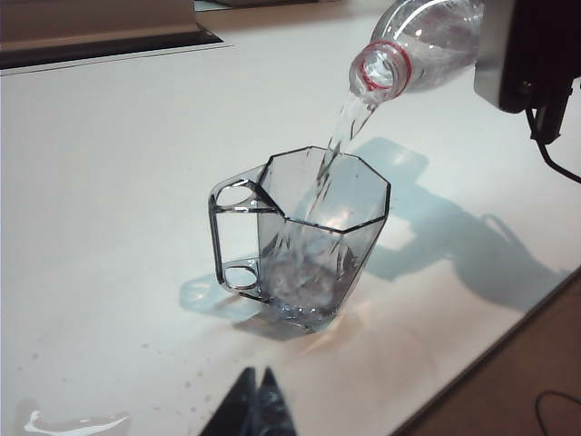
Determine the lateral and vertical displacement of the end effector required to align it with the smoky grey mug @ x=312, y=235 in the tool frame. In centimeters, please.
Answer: right by 1.6 centimeters and down by 3.5 centimeters
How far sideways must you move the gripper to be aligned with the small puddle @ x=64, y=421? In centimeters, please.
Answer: left by 11.8 centimeters
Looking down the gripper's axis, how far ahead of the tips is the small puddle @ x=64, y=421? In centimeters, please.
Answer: 7.7 centimeters
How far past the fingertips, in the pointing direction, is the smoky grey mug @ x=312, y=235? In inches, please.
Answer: 4.9 inches
